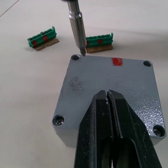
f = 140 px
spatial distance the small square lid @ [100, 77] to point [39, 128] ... 85 millimeters
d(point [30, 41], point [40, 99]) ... 100 millimeters
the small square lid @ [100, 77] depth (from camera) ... 115 millimeters
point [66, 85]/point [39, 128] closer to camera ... point [66, 85]
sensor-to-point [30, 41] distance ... 213 millimeters
